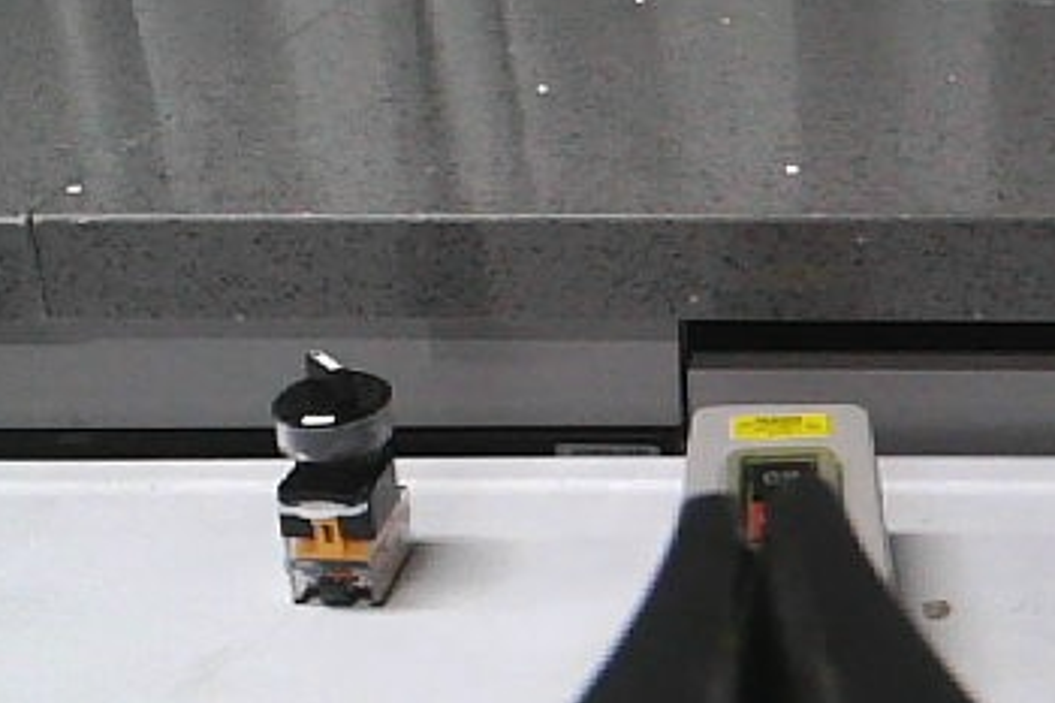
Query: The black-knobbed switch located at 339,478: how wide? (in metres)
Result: Somewhere near 0.035 m.
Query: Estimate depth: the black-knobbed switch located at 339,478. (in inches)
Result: Roughly 17.5 in.
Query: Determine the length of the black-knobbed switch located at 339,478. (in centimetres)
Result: Probably 7.6 cm.
